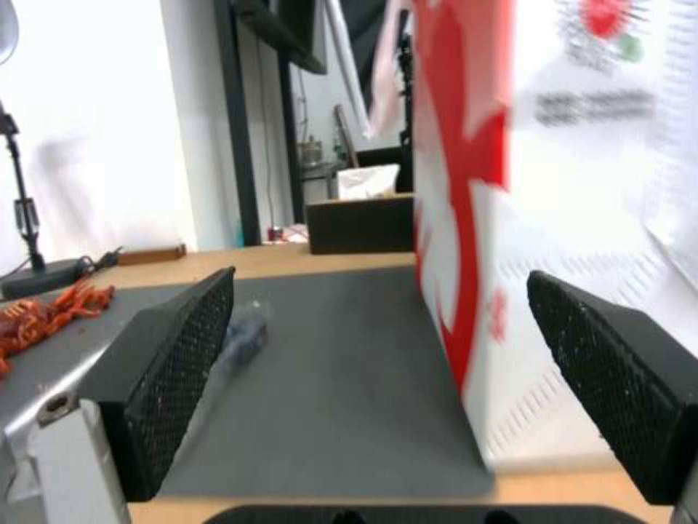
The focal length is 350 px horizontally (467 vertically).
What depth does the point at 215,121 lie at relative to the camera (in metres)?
1.00

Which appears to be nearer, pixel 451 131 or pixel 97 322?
pixel 451 131

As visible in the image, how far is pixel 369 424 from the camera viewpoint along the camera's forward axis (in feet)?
0.89

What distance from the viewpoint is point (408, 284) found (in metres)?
0.52

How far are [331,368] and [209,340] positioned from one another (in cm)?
25.2

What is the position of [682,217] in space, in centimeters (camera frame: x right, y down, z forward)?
(17.7, -2.0, 18.7)

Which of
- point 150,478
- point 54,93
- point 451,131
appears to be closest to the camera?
point 150,478

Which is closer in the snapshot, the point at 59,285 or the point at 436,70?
the point at 436,70

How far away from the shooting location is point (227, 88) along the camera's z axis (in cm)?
92.5

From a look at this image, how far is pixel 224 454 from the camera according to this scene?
0.853 feet

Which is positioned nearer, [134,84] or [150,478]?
[150,478]

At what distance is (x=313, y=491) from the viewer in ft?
0.73

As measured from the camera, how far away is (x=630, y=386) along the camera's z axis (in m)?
0.08

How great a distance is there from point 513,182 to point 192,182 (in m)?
0.87

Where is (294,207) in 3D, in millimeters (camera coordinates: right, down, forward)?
(-253, -195, 1542)

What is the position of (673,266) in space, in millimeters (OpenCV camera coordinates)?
(178, -1, 193)

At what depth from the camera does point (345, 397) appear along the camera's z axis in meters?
0.30

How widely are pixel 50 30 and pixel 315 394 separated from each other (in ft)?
3.15

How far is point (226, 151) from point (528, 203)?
3.339ft

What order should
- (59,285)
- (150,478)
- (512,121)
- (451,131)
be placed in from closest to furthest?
(150,478) < (512,121) < (451,131) < (59,285)

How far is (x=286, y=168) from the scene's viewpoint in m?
1.48

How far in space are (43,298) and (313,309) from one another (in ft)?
1.87

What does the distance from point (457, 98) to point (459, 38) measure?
0.089 feet
